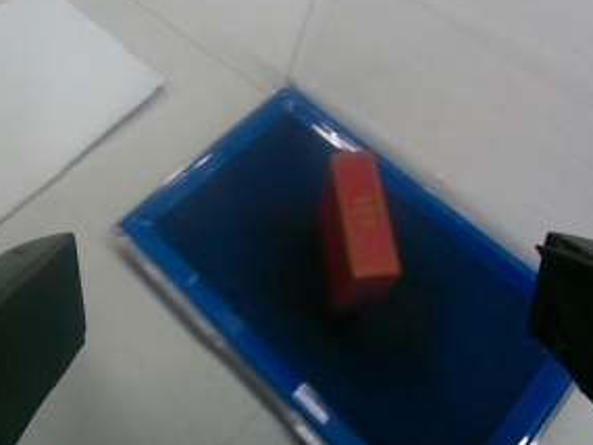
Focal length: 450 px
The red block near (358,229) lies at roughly 10.5 cm from the camera.
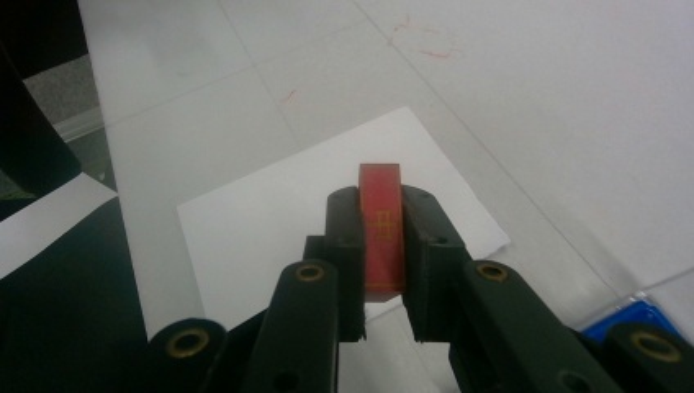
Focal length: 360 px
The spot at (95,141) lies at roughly 101.8 cm from the camera.
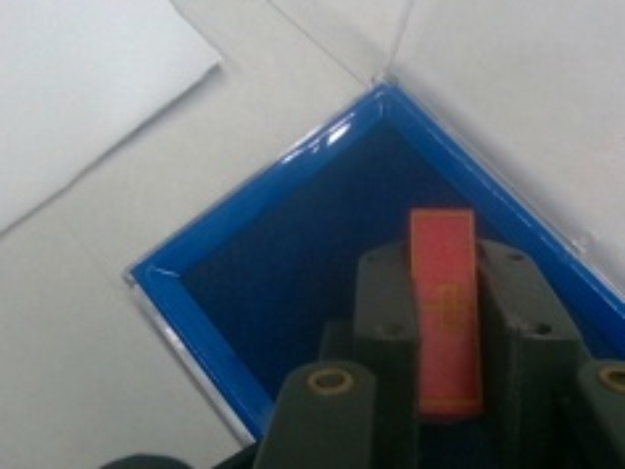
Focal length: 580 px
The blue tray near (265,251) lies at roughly 14.1 cm from the camera.
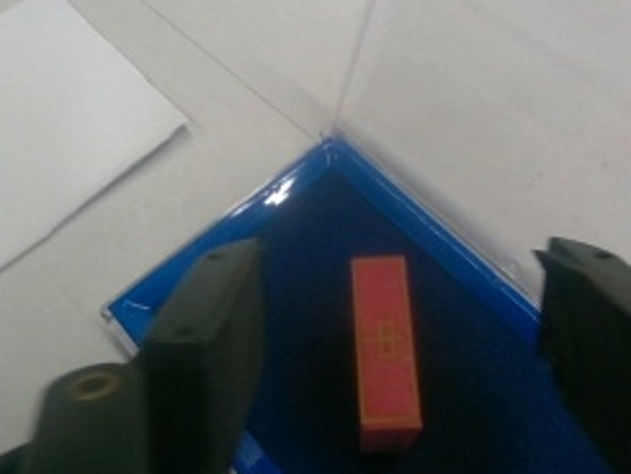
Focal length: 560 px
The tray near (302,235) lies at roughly 15.8 cm from the camera.
